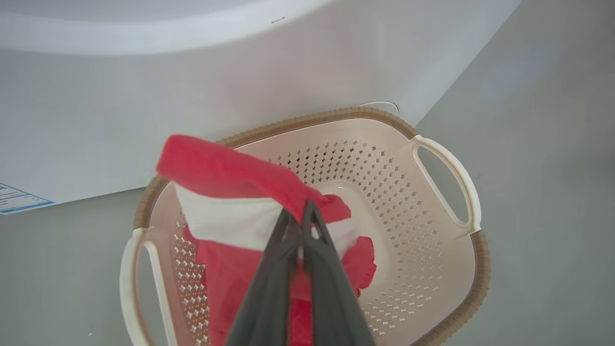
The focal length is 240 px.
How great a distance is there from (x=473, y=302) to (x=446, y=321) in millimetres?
26

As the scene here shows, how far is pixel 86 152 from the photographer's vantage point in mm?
228

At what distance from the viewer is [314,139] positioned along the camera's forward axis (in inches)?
10.89

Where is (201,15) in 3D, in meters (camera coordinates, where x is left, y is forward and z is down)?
(0.067, 0.149, -0.097)

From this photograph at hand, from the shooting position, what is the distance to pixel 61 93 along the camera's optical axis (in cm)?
16.1

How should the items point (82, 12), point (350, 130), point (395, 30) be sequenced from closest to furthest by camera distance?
1. point (82, 12)
2. point (395, 30)
3. point (350, 130)

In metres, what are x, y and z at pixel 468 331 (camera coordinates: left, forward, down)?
(-0.210, 0.291, 0.213)

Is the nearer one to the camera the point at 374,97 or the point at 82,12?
the point at 82,12

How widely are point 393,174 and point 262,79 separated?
0.18m

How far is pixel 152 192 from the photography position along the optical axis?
7.42 inches

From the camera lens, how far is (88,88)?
0.542 feet

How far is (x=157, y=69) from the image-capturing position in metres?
0.17

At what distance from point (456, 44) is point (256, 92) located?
0.659 ft

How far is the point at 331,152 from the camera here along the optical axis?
29.8 cm

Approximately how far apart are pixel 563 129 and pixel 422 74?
0.47 meters

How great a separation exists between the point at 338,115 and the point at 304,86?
49 millimetres

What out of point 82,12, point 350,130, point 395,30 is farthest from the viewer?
point 350,130

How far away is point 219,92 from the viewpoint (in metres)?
0.21

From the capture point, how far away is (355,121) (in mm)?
262

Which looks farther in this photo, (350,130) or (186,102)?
(350,130)

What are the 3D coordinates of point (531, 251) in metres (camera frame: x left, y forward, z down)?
(-0.348, 0.347, 0.131)

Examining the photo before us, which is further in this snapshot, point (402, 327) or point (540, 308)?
point (540, 308)

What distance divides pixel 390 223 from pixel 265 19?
0.26 metres
